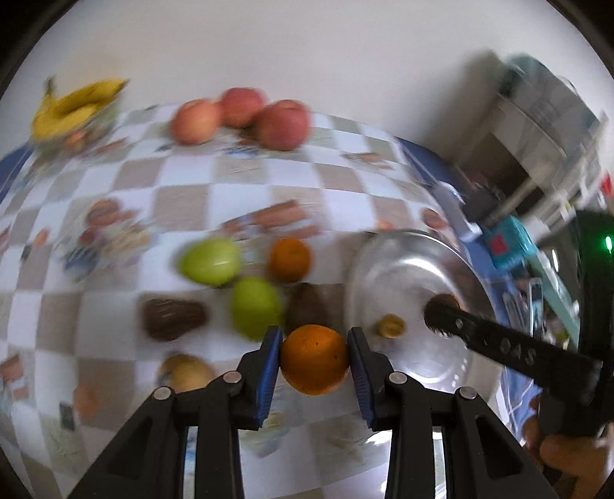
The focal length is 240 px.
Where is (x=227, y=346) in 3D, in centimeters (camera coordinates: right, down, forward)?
(-6.4, 7.6, 17.0)

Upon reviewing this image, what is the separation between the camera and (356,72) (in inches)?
14.48

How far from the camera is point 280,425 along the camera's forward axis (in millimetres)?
145

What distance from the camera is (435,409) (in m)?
0.056

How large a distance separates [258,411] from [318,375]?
4.0 centimetres

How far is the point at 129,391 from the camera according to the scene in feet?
0.399

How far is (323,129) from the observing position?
39.8 centimetres

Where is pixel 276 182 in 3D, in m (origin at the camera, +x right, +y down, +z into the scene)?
(-0.036, -0.080, 0.275)

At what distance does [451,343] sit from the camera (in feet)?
0.760

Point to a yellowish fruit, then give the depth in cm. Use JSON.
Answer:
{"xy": [188, 371], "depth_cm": 13.4}

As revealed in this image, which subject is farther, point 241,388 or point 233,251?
point 233,251

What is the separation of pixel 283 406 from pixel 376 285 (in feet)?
0.493

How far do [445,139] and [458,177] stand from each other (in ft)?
0.365

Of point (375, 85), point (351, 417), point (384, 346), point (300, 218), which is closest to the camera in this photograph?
point (351, 417)

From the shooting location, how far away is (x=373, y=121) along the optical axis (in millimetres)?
473

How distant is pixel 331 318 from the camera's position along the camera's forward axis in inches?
8.26

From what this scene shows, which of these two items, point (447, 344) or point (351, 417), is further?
point (447, 344)

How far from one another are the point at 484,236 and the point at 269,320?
467mm
